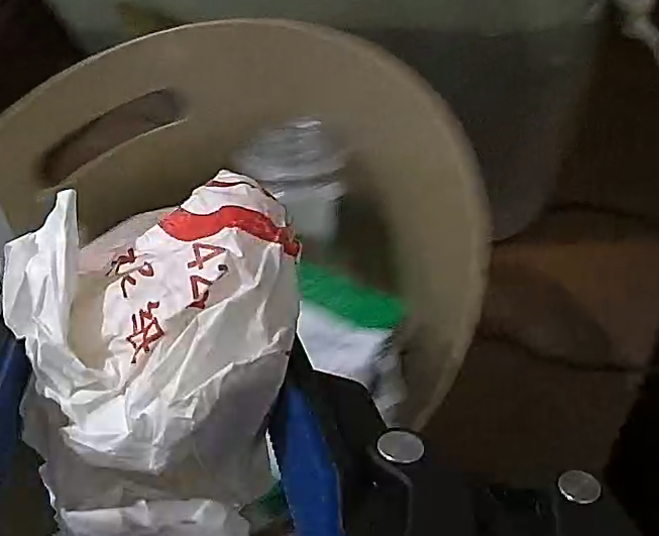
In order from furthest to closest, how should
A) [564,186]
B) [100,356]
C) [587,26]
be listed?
[564,186], [587,26], [100,356]

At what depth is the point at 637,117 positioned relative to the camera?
409mm

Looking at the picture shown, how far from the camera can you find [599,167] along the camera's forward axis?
1.307 ft

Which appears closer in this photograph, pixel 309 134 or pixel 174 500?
pixel 174 500

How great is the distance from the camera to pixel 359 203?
244 mm

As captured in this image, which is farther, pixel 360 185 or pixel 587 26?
pixel 587 26

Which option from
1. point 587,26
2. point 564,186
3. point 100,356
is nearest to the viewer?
point 100,356

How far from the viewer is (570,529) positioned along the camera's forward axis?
7.2 cm

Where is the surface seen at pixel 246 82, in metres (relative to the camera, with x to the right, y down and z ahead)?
(-0.032, -0.074, 0.240)

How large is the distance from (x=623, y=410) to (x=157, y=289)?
0.31m

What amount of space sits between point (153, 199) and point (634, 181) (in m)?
0.31

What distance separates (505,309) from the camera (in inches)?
14.61

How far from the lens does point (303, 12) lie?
257 millimetres

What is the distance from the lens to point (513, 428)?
33.4cm

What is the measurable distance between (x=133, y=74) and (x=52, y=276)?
17.2cm

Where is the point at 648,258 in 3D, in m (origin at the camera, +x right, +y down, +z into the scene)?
(0.208, 0.001, 0.363)

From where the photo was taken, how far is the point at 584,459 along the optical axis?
1.040ft

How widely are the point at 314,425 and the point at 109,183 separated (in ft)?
0.70

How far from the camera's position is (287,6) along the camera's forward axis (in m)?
0.26

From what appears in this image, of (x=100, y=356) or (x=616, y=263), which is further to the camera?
(x=616, y=263)

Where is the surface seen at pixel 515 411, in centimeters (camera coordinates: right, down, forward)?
(10.9, 8.1, 33.8)

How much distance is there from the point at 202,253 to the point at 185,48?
0.543 feet

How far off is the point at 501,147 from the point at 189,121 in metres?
0.16
